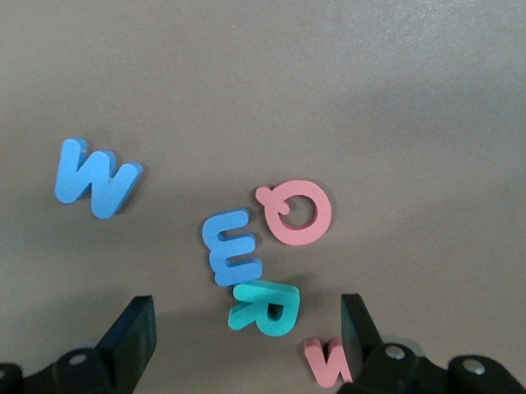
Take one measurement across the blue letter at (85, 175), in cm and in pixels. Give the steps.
Actual size ≈ 3.6 cm
Edges: (58, 164), (127, 194)
Size in the image = sqrt((127 - 58)^2 + (194 - 164)^2) = 75 px
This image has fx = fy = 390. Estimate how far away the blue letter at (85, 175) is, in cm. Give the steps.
Depth = focal length * actual size / size in the image = 390 * 3.6 / 75 = 18.7 cm
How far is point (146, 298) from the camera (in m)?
0.147
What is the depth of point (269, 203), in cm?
18.9
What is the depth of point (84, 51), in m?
0.188
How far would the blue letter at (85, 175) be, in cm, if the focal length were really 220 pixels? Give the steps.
Depth = focal length * actual size / size in the image = 220 * 3.6 / 75 = 10.6 cm
